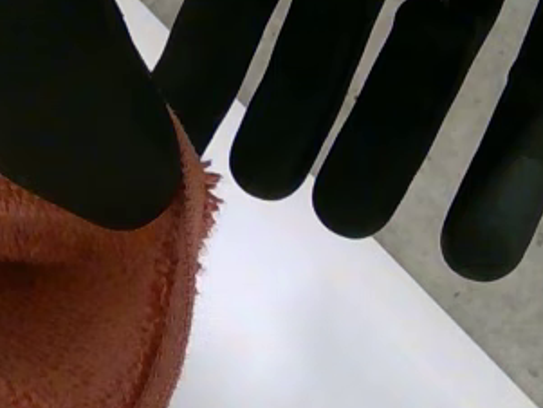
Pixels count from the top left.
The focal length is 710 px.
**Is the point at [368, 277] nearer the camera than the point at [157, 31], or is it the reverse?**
the point at [368, 277]

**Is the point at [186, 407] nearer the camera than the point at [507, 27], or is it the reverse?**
the point at [186, 407]

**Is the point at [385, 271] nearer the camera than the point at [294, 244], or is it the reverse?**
the point at [294, 244]

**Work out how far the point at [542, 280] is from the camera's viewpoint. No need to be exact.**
61 centimetres

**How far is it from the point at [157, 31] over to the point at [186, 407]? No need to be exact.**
47 centimetres

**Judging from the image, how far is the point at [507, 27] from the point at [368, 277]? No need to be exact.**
24 centimetres

